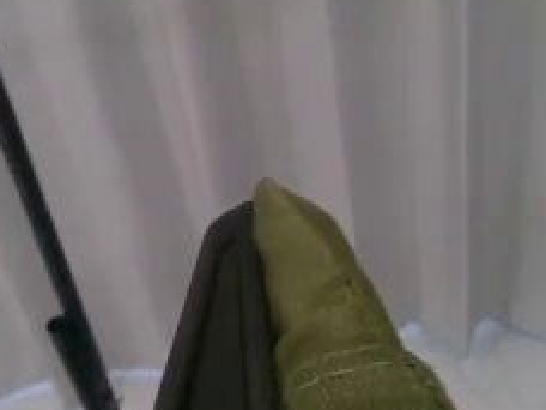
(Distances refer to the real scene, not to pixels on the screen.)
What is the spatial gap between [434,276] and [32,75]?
84.1 cm

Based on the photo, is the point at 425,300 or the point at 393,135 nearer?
the point at 393,135

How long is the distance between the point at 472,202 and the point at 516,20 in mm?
329

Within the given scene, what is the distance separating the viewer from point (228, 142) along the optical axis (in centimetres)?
133.1

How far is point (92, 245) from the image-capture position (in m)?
1.45

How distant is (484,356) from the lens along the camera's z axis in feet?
5.22

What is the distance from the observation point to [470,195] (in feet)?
4.63

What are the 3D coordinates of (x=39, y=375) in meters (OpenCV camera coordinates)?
(-0.507, 0.371, 1.633)

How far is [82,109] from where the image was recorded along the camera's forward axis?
50.13 inches

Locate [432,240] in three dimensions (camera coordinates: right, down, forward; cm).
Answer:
(29.6, 7.1, 149.5)

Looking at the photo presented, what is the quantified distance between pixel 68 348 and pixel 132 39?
62.0 cm

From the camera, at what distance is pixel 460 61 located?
4.167 ft

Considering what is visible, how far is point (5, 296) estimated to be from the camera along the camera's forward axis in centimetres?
144.0

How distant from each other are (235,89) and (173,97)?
10.3 centimetres

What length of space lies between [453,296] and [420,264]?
0.09m

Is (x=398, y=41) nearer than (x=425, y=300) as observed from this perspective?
Yes

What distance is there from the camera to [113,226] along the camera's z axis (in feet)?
4.65

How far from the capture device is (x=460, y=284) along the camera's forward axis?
151.1cm

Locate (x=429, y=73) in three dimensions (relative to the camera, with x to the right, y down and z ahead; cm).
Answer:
(24.9, -21.0, 129.6)

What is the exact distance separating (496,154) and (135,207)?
63.8cm
